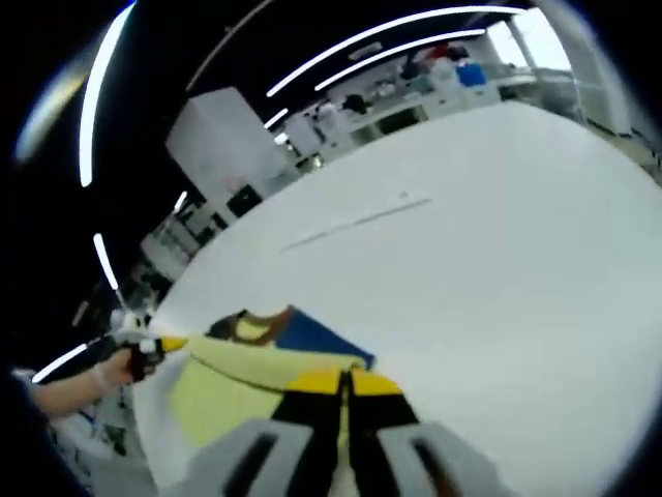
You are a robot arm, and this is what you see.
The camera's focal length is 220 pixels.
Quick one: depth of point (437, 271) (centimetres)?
18.4 cm
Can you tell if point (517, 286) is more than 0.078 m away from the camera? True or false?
true
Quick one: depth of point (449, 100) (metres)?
1.356 m
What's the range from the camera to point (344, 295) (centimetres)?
23.1 cm
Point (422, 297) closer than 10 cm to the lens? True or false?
false
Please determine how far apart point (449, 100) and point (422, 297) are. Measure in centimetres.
215.0 cm
